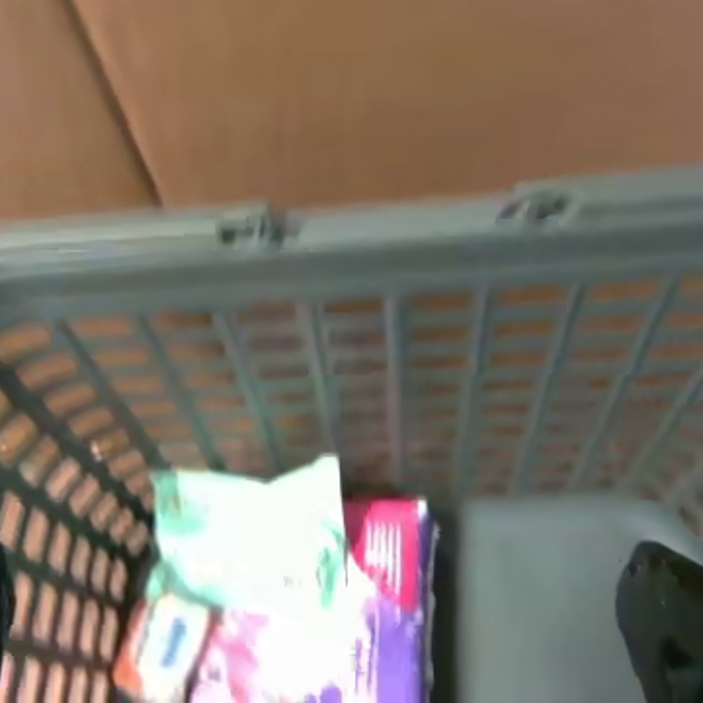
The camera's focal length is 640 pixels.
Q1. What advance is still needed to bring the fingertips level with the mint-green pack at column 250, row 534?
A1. 7.8 inches ahead.

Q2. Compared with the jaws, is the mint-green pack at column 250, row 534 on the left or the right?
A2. That's left.

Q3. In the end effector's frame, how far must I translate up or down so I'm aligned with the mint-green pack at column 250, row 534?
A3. The gripper should go 6.7 inches down.

